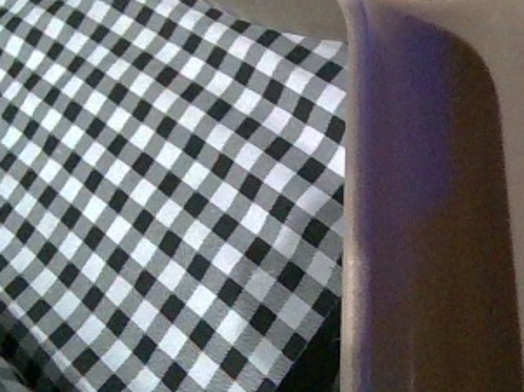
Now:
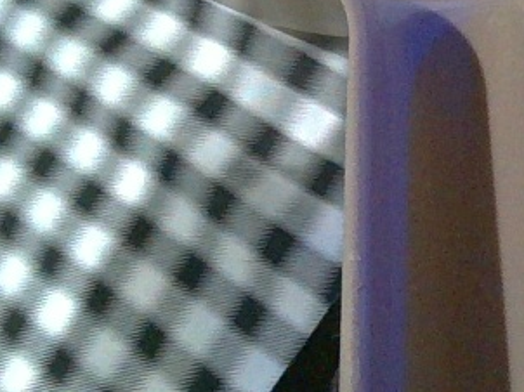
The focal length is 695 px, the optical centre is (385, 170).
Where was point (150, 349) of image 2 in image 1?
[263, 329]
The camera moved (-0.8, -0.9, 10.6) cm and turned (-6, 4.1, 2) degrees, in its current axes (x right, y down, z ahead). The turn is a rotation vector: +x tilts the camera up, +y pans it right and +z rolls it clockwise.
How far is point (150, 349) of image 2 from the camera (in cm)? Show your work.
Match in image 1: (263, 329)
Lens distortion: small
Corrected for the turn = (263, 329) rotated by (6, -4.1, -2) degrees = (218, 261)
Shift in y = 261 - 349 = -88 px
Pixels from centre = 261 - 170 = 91 px
Depth = (focal length * move down - pixels from centre * move ahead) / shift = (695 * (-0.9) - 91 * 10.6) / (-88) = (-625.5 - 964.6) / (-88) = -1590.1 / (-88) = 18.1 cm
